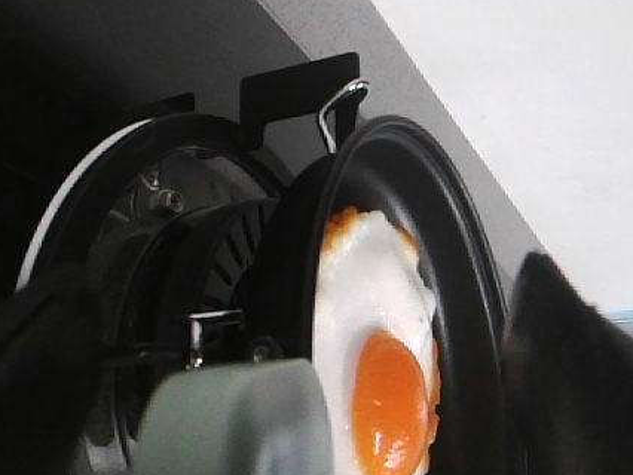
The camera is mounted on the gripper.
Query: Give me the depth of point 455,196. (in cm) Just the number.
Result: 28.1
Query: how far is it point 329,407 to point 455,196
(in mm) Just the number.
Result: 112
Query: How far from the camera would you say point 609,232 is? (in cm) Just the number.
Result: 86.1
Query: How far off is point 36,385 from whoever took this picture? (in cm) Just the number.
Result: 9.1
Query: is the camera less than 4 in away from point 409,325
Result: Nope
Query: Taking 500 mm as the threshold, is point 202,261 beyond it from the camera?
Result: Nope
